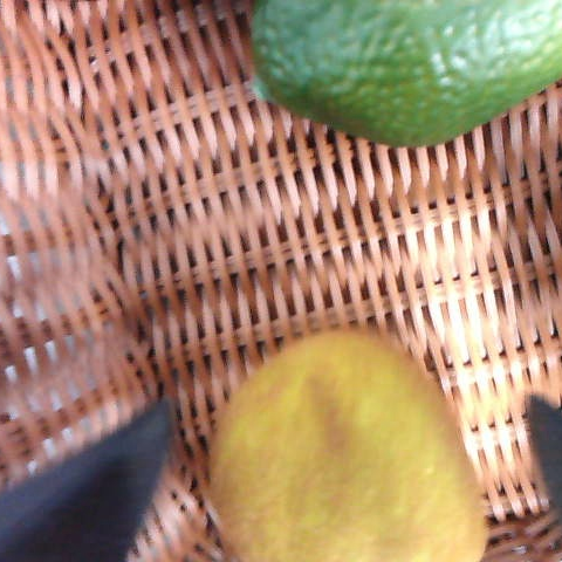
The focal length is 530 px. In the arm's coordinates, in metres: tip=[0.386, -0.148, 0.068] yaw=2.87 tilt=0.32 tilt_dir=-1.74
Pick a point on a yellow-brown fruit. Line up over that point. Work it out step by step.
Yellow-brown fruit: pixel (343, 457)
Where the gripper would land: (356, 409)
Offset right in the picture: about -0.002 m
Offset up in the picture: about -0.005 m
Picture right, in the arm's axes = (cos(yaw), sin(yaw)) = (cos(2.87), sin(2.87)) = (-0.963, 0.268)
Picture up, in the arm's axes = (-sin(yaw), cos(yaw)) = (-0.268, -0.963)
Move = offset right * picture right + offset up * picture up = -0.002 * (-0.963, 0.268) + (-0.005) * (-0.268, -0.963) = (0.003, 0.004) m
Target = tip + move = (0.386, -0.148) + (0.003, 0.004) = (0.389, -0.144) m
Length of the move = sqrt(0.003^2 + 0.004^2) = 0.005 m
Lined up before moving (within 0.02 m)? 0.005 < 0.02, so yes
